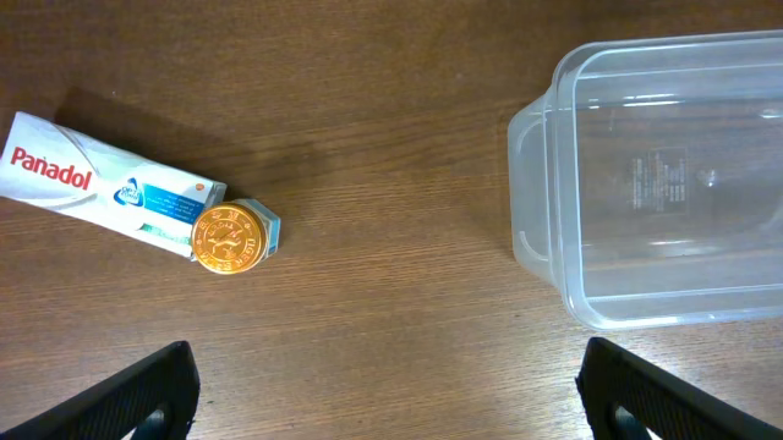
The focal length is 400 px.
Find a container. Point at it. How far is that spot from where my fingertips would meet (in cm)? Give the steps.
Where the fingertips would meet: pixel (389, 361), depth ≈ 9.5 cm
Container: pixel (645, 142), depth ≈ 28.2 cm
Ahead = object depth − fingertip depth = 28.2 − 9.5 = 18.7 cm
Right of the fingertips ≈ 18.1 cm
Down from the fingertips ≈ -9.0 cm
Total distance = √(ahead² + right² + down²) = √(18.7² + 18.1² + (-9.0)²) = 27.5 cm
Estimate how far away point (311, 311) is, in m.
0.274
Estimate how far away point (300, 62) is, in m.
0.264
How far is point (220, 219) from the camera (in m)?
0.214
